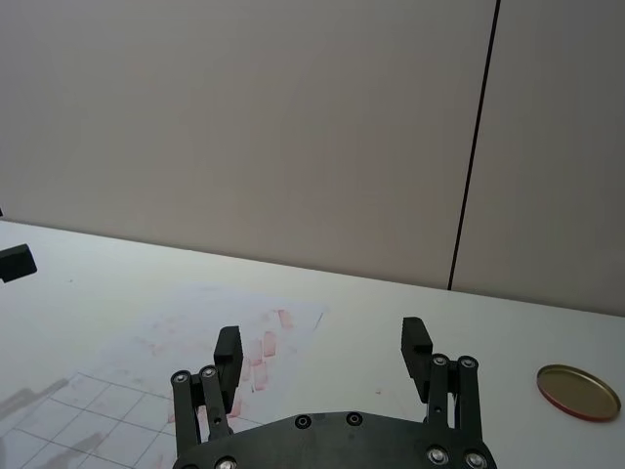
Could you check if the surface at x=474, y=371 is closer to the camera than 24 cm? Yes
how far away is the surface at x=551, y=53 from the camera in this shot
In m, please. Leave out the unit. 0.382
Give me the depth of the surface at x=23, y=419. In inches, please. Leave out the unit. 13.3
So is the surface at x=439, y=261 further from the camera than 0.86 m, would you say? No
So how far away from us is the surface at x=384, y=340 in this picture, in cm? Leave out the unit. 42.4
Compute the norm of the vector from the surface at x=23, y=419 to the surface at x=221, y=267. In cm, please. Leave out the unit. 28.2
